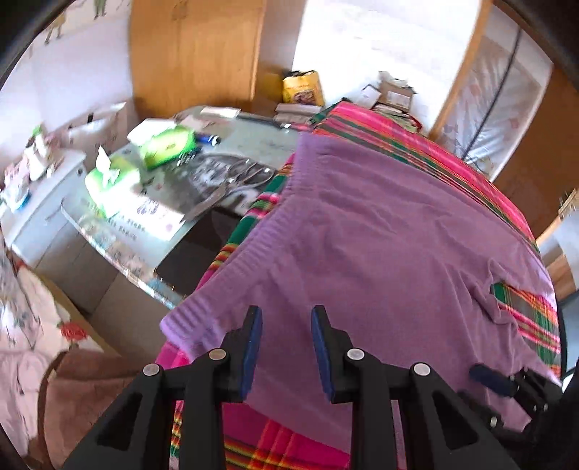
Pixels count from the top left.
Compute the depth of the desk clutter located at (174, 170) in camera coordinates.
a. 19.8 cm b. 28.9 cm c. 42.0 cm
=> c. 42.0 cm
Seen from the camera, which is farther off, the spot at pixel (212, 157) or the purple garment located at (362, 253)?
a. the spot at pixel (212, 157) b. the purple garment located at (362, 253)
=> a. the spot at pixel (212, 157)
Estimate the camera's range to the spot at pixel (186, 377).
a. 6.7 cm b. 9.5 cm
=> a. 6.7 cm
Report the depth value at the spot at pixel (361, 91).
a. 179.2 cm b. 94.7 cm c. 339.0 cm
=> b. 94.7 cm
